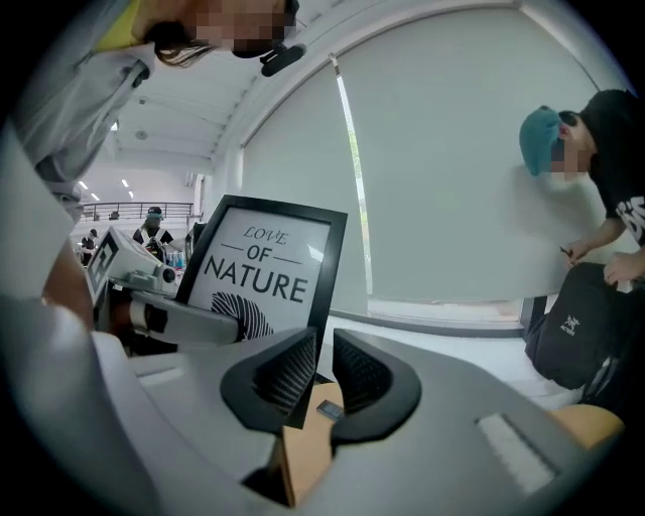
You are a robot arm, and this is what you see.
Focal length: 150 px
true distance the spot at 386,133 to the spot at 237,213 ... 85.8 centimeters
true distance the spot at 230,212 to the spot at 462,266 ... 73.8 centimeters
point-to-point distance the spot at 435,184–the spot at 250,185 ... 187.2 centimeters
